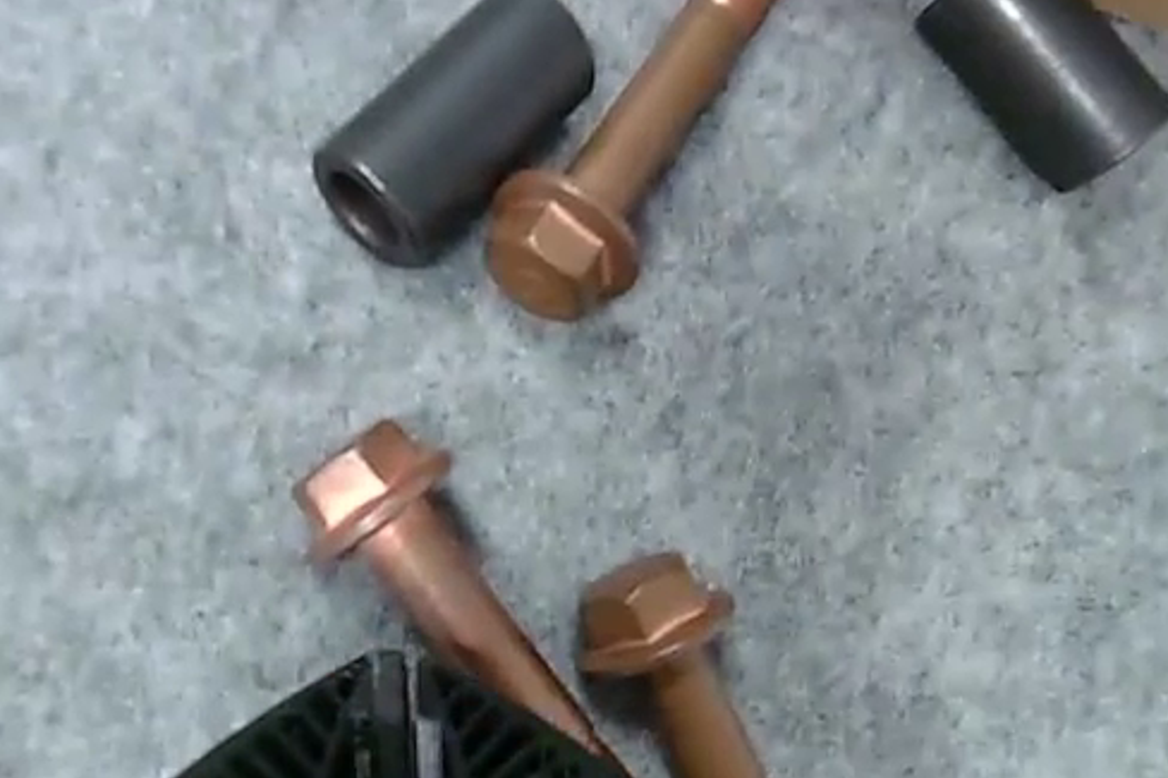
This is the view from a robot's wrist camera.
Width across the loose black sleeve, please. Roughly 1.6 centimeters
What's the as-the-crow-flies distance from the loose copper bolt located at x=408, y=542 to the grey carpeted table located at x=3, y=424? Roughly 4.7 centimeters
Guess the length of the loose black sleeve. Roughly 3.7 centimeters
